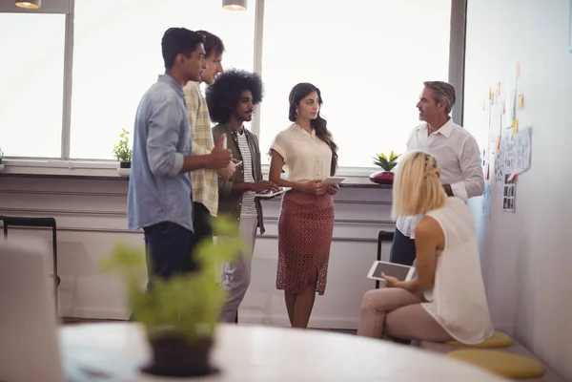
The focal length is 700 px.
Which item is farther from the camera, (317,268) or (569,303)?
(317,268)

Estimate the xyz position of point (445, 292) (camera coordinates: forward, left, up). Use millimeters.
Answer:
(2451, -557, -354)

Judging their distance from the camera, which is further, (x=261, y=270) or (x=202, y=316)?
(x=261, y=270)

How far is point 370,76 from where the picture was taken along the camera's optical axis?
16.1ft

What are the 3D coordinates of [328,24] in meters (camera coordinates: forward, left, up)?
(4.93, -0.30, 1.17)

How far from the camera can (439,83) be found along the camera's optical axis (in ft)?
12.4

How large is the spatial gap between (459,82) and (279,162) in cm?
165

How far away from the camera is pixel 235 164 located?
317 cm

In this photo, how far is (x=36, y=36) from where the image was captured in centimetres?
504

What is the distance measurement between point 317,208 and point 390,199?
103 centimetres

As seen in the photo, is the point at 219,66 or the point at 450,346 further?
the point at 219,66

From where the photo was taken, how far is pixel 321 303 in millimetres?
4691

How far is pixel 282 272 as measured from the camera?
387cm

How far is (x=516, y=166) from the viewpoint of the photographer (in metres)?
3.26

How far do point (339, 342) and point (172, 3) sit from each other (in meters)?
4.12

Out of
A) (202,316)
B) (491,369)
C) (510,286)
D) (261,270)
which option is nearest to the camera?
(202,316)

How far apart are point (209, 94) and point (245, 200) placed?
0.61m

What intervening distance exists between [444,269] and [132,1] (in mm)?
3458

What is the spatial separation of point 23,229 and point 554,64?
3.61 metres

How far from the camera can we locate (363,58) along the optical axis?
4906mm

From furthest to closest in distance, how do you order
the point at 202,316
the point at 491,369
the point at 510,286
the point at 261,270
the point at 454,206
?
the point at 261,270 → the point at 510,286 → the point at 454,206 → the point at 491,369 → the point at 202,316

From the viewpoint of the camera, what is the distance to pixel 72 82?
16.5ft

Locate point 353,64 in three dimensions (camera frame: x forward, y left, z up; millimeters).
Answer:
(4910, -470, 883)
